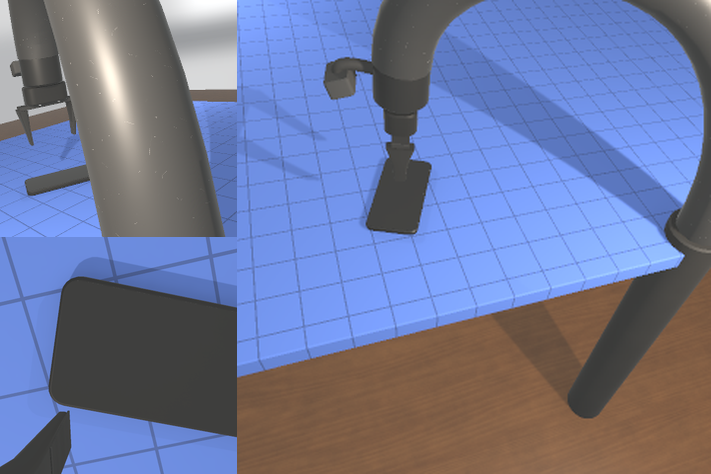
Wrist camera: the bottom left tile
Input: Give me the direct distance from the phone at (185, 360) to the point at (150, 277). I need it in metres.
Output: 0.050 m
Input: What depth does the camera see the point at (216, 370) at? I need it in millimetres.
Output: 197 mm
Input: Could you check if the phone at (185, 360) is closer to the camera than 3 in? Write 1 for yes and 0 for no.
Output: 0
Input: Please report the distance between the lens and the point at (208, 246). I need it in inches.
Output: 7.4 in
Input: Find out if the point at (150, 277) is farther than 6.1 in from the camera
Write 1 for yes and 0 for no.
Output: 1
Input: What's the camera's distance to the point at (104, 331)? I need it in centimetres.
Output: 19.7 cm
